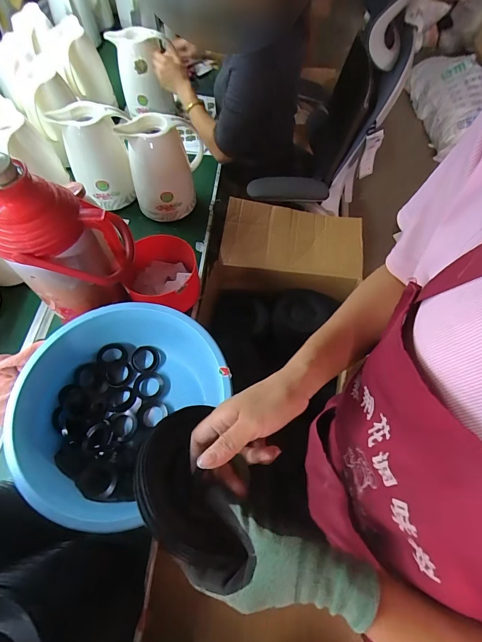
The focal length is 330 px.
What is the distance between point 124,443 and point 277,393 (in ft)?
1.470

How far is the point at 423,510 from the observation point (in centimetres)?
23.9

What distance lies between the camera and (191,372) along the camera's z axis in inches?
27.94

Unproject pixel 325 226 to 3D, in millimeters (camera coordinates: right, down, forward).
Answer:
(249, -279, 974)

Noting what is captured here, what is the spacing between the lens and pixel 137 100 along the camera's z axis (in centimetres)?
115.9

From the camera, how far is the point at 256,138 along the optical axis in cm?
116.2

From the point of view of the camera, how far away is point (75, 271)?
1.848 feet

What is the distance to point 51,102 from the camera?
0.955 meters

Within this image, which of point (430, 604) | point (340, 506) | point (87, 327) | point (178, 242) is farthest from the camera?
point (178, 242)

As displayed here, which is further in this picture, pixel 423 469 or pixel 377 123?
pixel 377 123

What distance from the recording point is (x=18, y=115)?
2.742 ft

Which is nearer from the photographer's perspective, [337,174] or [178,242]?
[178,242]

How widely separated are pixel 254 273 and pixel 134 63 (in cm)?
78.8

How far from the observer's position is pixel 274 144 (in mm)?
1275

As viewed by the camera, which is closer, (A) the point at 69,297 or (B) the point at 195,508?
(B) the point at 195,508

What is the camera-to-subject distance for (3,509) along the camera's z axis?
1.535 ft

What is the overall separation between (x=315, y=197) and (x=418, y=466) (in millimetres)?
992

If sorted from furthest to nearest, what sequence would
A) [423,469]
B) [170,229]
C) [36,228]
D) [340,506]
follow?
1. [170,229]
2. [36,228]
3. [340,506]
4. [423,469]

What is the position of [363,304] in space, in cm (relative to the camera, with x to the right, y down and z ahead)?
(14.4, -1.9, 39.0)

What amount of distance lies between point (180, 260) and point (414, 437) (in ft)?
2.357

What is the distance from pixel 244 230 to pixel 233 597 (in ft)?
2.779

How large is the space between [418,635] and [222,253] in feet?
2.739

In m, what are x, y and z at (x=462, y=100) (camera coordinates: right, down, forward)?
(1.418, -1.410, 2.122)
